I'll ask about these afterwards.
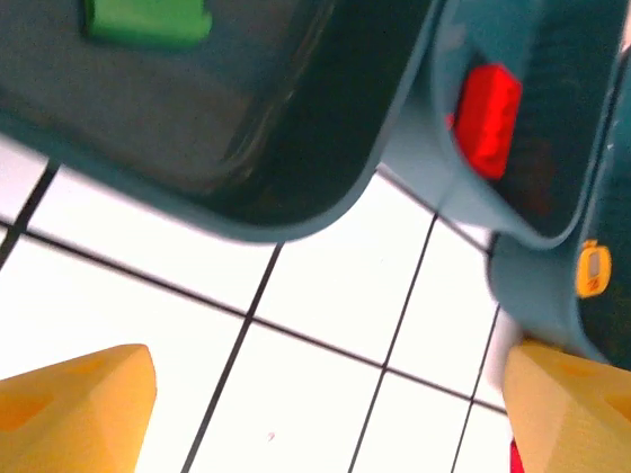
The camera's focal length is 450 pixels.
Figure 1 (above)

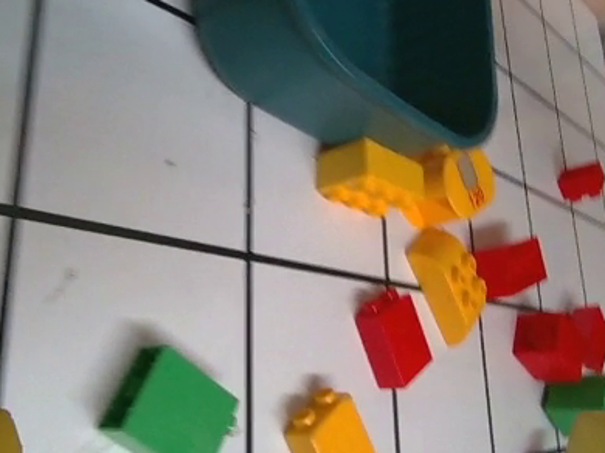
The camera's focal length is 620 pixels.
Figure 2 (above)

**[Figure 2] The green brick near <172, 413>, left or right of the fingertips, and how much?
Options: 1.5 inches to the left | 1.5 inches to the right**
1.5 inches to the left

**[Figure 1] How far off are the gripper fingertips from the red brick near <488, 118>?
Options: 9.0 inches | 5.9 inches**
9.0 inches

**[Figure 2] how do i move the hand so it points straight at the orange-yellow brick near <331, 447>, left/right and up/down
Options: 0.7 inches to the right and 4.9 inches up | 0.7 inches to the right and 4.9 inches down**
0.7 inches to the right and 4.9 inches down

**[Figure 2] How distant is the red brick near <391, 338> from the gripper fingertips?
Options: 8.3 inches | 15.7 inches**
8.3 inches

